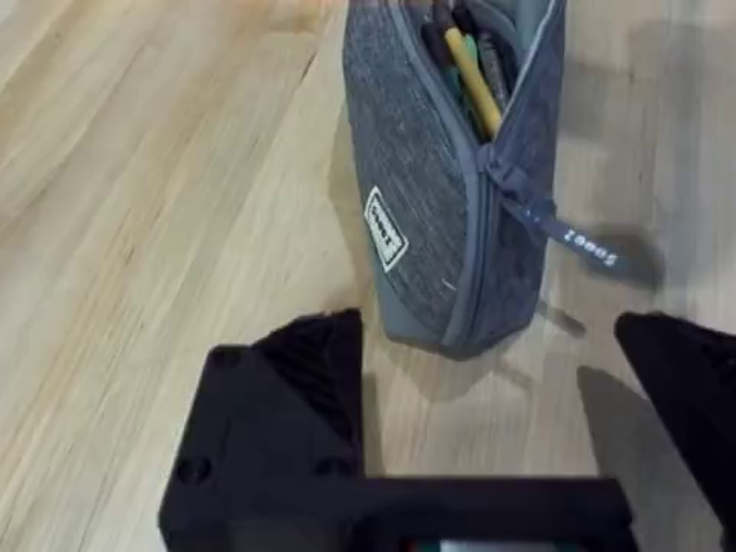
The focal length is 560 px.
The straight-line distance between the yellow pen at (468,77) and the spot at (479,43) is 0.038m.
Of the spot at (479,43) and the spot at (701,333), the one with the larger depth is the spot at (479,43).
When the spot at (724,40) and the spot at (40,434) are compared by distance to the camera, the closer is the spot at (40,434).
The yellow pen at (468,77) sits 0.314m from the camera.
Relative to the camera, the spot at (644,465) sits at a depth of 0.243m.
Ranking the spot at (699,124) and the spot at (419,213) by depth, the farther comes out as the spot at (699,124).
